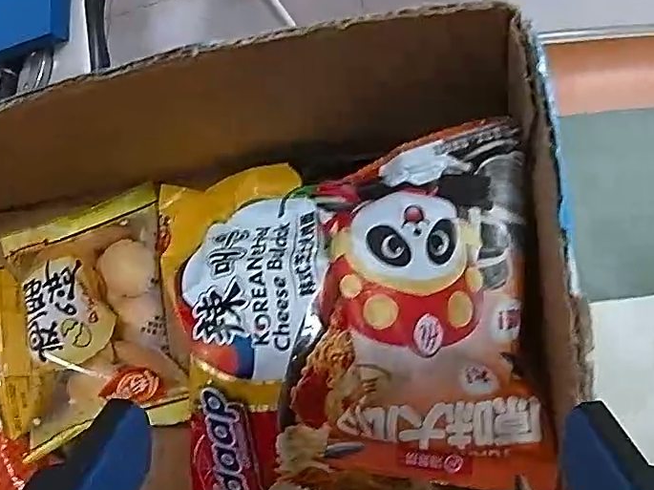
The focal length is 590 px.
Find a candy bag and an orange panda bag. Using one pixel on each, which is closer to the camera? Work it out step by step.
Candy bag: pixel (243, 251), depth ~ 21.8 cm
Orange panda bag: pixel (408, 385), depth ~ 16.9 cm
Compare the depths: 16.9 < 21.8
Closer: orange panda bag
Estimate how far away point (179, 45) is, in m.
1.07
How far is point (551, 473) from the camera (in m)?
0.16
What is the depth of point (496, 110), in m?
0.19
